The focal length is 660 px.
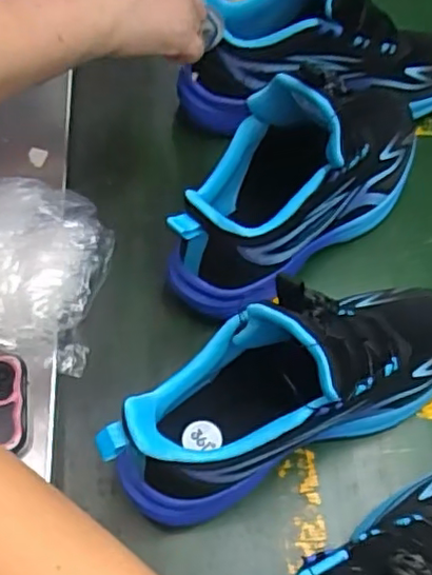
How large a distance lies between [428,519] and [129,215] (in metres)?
0.35

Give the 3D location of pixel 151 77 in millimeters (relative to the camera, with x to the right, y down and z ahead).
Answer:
(-64, -206, 670)

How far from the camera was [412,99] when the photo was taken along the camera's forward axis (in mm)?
655

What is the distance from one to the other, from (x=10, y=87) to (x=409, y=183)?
37.1 cm

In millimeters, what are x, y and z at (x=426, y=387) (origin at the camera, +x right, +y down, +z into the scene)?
(154, 74, 479)

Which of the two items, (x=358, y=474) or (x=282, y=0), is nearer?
(x=358, y=474)

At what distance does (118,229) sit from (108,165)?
0.07 meters

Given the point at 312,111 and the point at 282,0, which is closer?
the point at 312,111

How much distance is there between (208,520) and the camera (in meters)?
0.46

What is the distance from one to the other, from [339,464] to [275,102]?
0.890 feet

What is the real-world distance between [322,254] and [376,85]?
178mm

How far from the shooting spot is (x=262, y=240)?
47.8 centimetres

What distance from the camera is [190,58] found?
51.3cm

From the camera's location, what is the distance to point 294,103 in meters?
0.49

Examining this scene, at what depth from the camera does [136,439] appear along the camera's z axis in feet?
1.17

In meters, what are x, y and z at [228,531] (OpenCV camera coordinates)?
(0.009, 0.174, 0.457)

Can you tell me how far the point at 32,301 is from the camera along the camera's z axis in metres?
0.47

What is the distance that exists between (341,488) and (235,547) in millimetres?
88

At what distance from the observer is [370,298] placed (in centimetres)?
50.4

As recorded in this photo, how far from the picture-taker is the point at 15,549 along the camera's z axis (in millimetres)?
245
